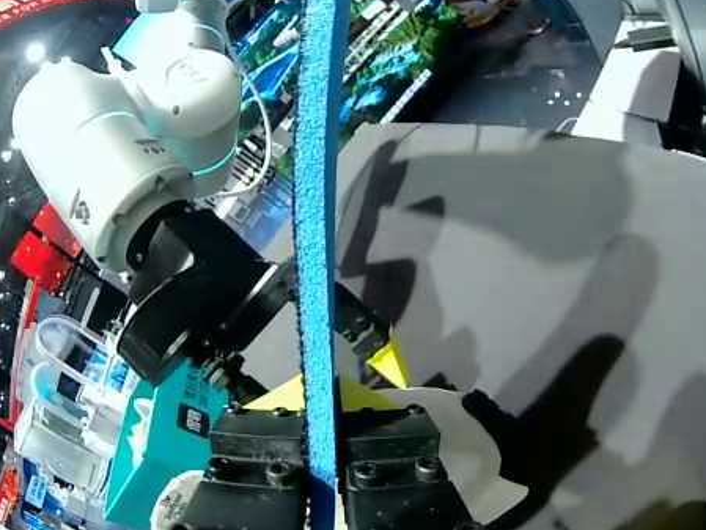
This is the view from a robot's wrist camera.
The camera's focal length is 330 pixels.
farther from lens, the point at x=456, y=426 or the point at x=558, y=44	the point at x=558, y=44
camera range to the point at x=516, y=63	181 cm
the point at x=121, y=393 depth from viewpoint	372 cm
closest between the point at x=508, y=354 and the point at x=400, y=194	the point at x=508, y=354
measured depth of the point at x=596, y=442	14 cm
